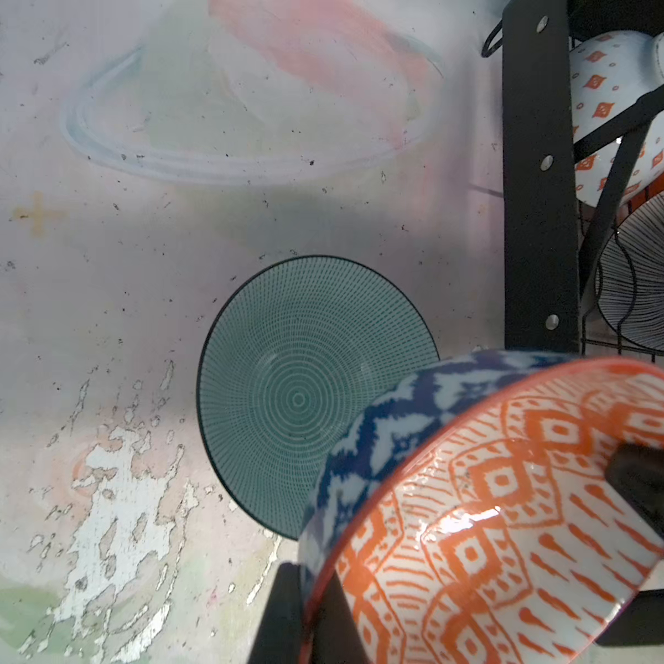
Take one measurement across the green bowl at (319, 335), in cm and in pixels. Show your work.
True size ≈ 10.5 cm
Edge pixels: (217, 474), (377, 273)
Size in pixels = √((377 − 217)² + (474 − 273)²) = 257 px
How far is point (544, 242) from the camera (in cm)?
22.7
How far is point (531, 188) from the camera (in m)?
0.24
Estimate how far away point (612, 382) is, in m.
0.09
